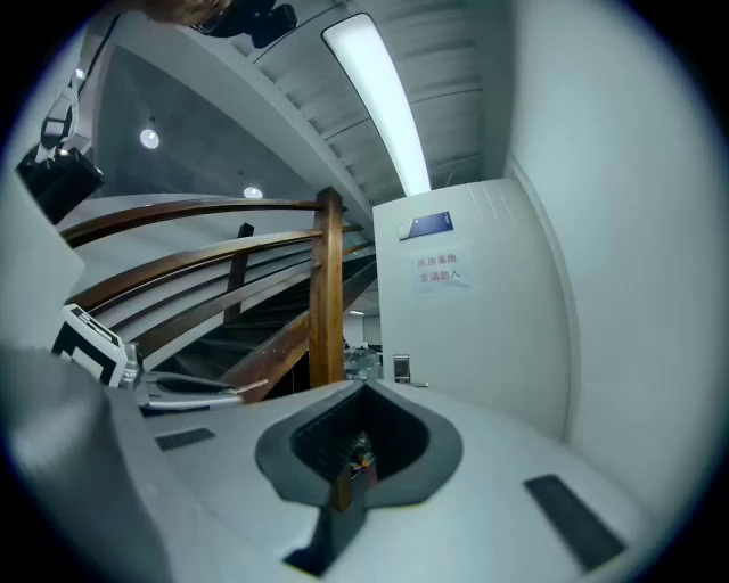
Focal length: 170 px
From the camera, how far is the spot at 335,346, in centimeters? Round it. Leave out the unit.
93
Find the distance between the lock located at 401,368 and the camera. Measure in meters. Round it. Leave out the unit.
0.73
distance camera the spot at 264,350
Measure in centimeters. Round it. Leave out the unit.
69
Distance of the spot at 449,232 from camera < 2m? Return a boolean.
true
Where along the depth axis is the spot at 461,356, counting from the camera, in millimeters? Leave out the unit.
644
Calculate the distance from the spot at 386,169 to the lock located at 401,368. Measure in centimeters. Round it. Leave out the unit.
147
